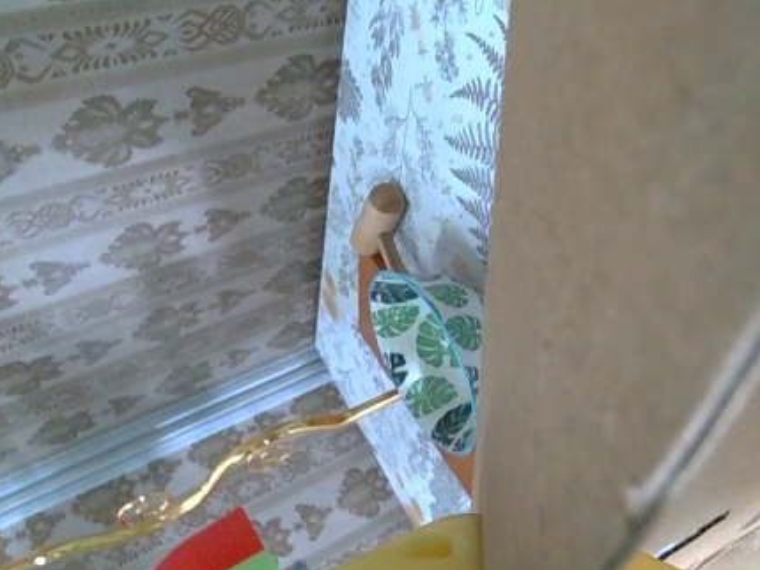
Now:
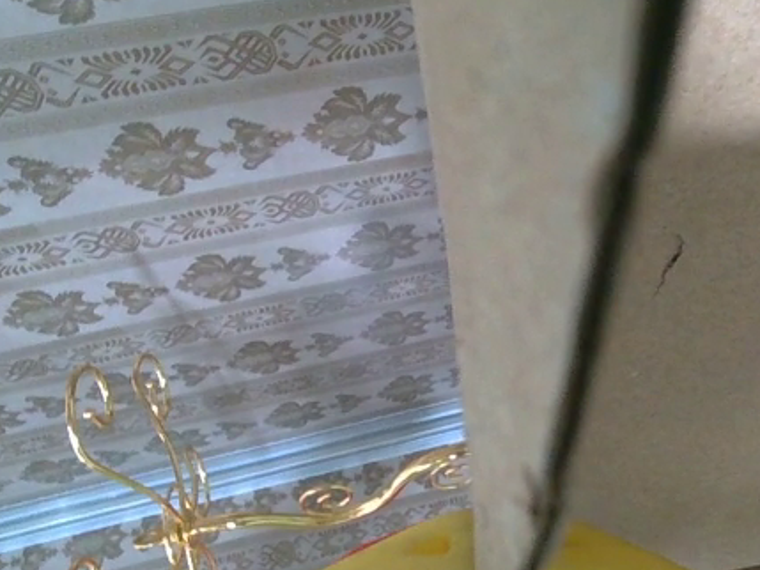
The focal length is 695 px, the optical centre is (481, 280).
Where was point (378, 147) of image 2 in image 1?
[136, 151]
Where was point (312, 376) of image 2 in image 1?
[79, 386]
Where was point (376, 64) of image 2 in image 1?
[128, 72]
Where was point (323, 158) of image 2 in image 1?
[75, 168]
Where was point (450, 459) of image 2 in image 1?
[265, 444]
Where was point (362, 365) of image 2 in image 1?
[134, 365]
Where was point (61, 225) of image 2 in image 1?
out of view
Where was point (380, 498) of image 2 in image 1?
[198, 494]
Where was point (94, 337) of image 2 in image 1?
out of view
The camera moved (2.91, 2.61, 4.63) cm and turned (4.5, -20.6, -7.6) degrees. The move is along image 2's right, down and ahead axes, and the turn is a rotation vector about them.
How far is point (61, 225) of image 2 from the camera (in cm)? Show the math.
In image 1: out of view, so can't triangulate
Depth by eye ≈ 48.6 cm
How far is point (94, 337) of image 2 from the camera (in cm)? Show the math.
In image 1: out of view, so can't triangulate
Depth by eye ≈ 59.9 cm
